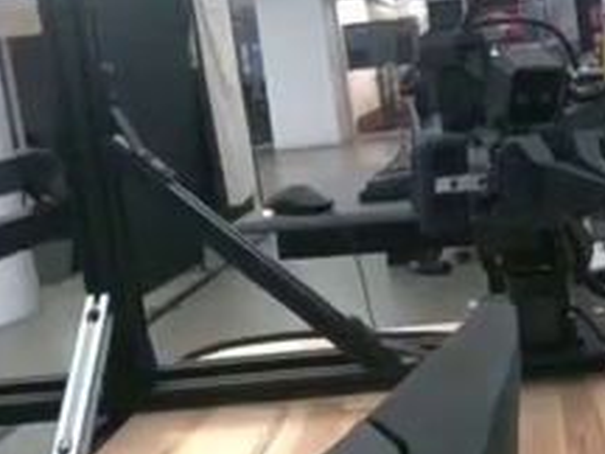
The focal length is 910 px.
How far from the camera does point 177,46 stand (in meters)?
3.020

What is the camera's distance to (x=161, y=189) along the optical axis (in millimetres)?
787

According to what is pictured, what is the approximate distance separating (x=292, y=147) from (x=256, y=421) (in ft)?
12.097

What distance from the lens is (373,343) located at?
0.776 m

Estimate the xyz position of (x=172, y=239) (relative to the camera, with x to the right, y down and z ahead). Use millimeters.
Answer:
(-108, 10, 836)

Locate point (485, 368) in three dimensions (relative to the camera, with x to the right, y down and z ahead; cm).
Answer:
(1.8, 1.4, 8.6)

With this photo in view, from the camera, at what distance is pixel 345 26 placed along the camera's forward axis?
431.8cm

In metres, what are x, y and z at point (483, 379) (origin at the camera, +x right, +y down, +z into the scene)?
(0.017, 0.014, 0.083)

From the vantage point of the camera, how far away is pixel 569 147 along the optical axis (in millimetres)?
585

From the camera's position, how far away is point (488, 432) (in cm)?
7.3

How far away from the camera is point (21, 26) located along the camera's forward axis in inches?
149.41

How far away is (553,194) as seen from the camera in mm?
561

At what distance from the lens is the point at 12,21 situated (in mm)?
3813
